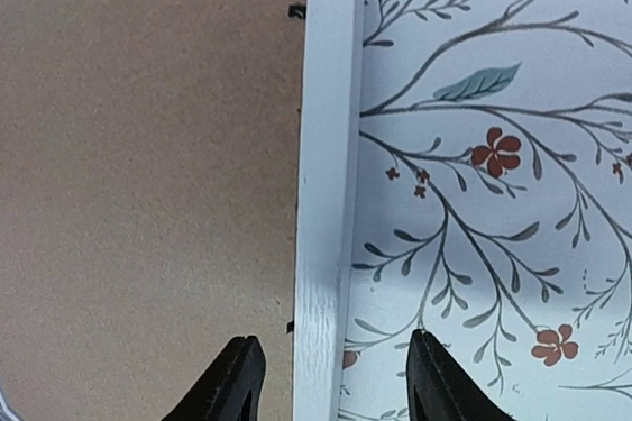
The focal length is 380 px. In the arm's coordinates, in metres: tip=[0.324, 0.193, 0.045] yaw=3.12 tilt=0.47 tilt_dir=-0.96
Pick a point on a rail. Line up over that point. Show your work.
Rail: at (330, 115)
Where the gripper would land: (362, 297)
Offset right in the picture ≈ -0.005 m
Offset up in the picture ≈ 0.064 m
Picture right, in the arm's axes = (cos(yaw), sin(yaw)) = (cos(3.12), sin(3.12)) = (-1.000, 0.022)
Picture up, in the arm's axes = (-sin(yaw), cos(yaw)) = (-0.022, -1.000)
Move = offset right × picture right + offset up × picture up = -0.005 × (-1.000, 0.022) + 0.064 × (-0.022, -1.000) = (0.004, -0.064) m
Target = tip + move = (0.324, 0.193) + (0.004, -0.064) = (0.328, 0.129) m
Length of the move = √(0.004² + (-0.064)²) = 0.064 m
Lined up before moving (within 0.02 m)? 0.064 ≥ 0.02, so no
